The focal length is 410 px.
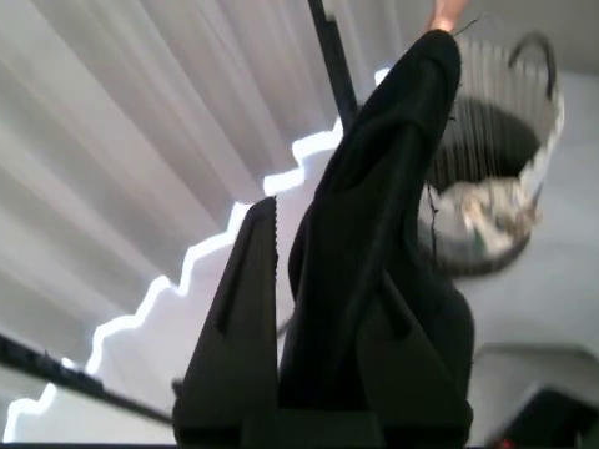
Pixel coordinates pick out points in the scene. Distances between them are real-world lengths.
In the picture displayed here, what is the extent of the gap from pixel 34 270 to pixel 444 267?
3.683 ft

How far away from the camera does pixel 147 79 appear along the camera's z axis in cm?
106.8

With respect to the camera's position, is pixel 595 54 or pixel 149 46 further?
pixel 595 54

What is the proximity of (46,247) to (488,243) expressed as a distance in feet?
3.594

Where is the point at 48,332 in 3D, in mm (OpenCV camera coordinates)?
(-787, 339, 1204)

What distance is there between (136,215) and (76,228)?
18.3cm

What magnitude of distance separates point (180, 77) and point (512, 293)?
3.443 feet

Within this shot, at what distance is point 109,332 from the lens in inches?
52.90

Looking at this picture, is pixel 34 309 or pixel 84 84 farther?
pixel 34 309

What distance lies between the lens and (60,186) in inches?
40.86

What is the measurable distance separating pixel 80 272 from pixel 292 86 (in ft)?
3.108

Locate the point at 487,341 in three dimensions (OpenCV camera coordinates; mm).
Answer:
(449, 281, 1016)

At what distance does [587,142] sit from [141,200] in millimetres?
1346

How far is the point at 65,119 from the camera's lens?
970 mm

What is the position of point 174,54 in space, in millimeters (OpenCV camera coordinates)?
(-342, -466, 1084)

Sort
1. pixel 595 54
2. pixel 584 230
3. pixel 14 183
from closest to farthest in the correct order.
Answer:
pixel 14 183 < pixel 584 230 < pixel 595 54

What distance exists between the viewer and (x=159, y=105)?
44.47 inches

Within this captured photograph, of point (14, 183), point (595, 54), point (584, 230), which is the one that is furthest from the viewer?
point (595, 54)

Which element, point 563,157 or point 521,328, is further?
point 563,157

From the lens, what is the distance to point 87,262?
119.9cm

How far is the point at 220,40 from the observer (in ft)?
3.818

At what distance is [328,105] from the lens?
62.63 inches

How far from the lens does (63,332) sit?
1.244m
